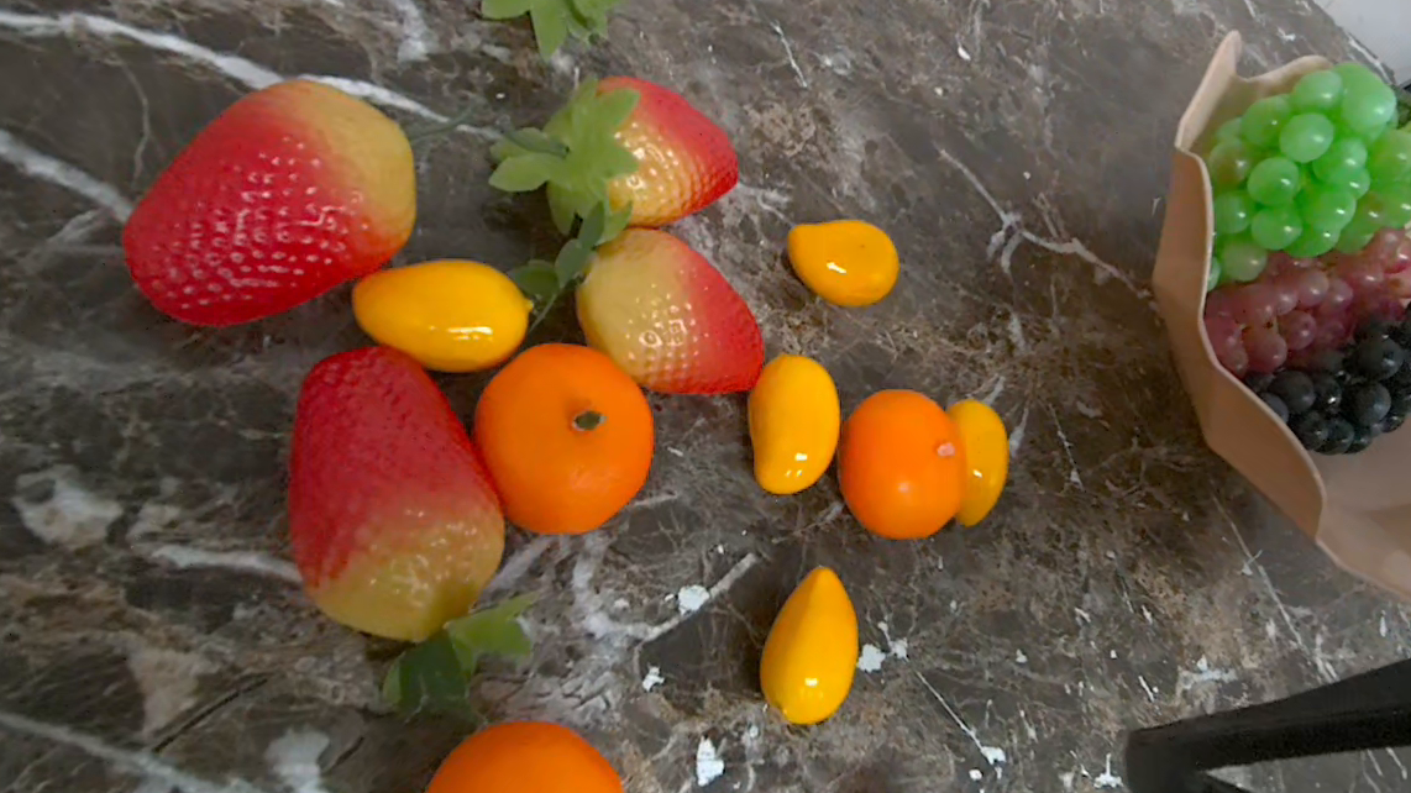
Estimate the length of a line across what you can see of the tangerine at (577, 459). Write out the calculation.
True span ~ 4.2 cm
Edges: (531, 349), (604, 524)
Span in pixels = sqrt((604 - 531)**2 + (524 - 349)**2) = 190 px
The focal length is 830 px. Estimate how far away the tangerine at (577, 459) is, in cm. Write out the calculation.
Depth = focal length * true span / span in pixels = 830 * 4.2 / 190 = 18.3 cm
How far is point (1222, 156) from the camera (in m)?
0.361
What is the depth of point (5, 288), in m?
0.164
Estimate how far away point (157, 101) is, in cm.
18.8
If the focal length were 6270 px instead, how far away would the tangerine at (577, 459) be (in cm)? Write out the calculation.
Depth = focal length * true span / span in pixels = 6270 * 4.2 / 190 = 138.6 cm
